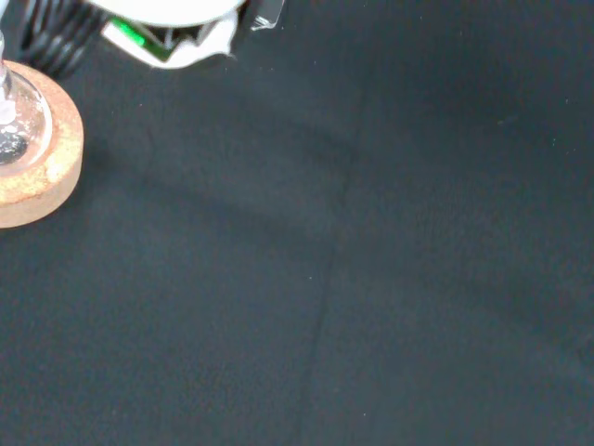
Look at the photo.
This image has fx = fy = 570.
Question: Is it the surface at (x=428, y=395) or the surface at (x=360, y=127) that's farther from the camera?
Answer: the surface at (x=360, y=127)

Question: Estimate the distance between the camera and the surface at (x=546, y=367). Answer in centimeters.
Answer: roughly 37.8 cm

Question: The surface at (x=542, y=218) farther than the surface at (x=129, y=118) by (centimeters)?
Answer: roughly 10.7 cm

